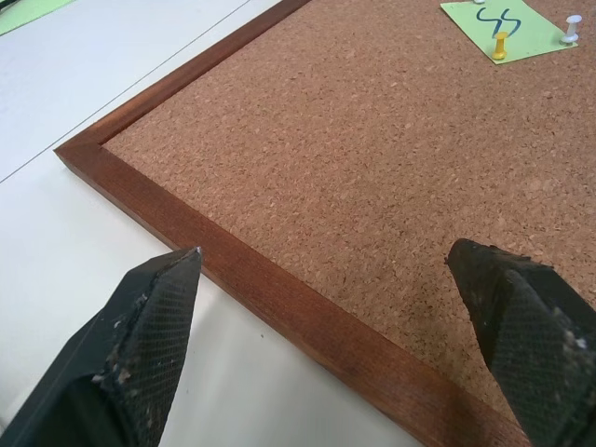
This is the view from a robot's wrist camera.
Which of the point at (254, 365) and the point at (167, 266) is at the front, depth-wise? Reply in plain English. The point at (167, 266) is closest.
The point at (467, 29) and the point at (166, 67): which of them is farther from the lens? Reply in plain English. The farther one is the point at (166, 67).
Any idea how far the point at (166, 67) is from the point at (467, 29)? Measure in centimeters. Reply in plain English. Roughly 20.6 centimetres in a straight line.
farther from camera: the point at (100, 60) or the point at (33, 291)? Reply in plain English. That's the point at (100, 60).
